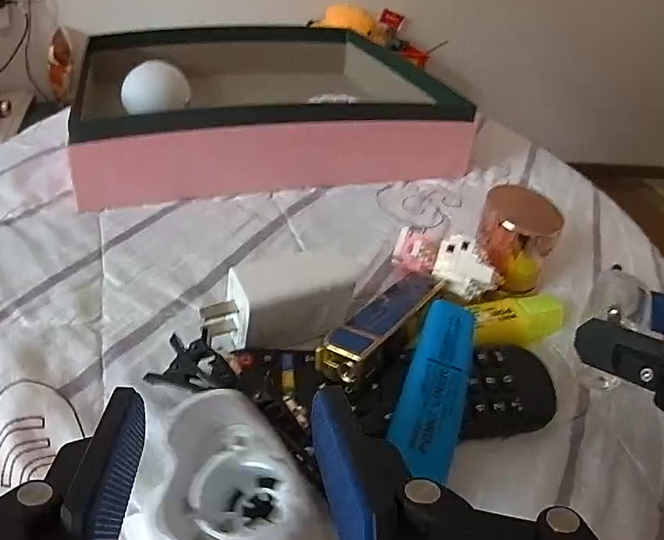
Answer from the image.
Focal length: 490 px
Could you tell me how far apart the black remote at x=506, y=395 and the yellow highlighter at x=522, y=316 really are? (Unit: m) around 0.053 m
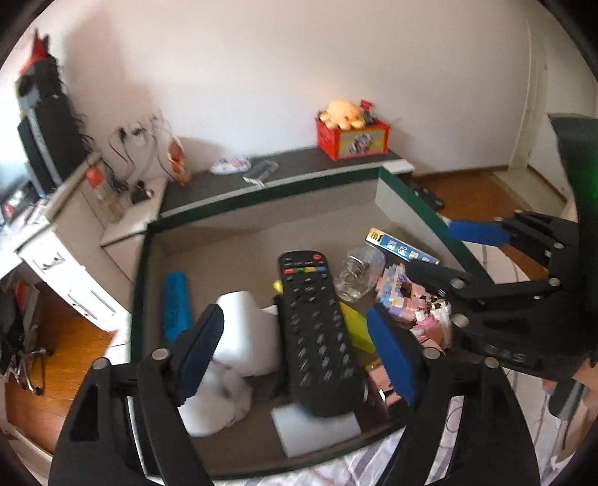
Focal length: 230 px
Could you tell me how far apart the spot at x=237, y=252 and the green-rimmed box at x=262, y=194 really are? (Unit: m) around 0.065 m
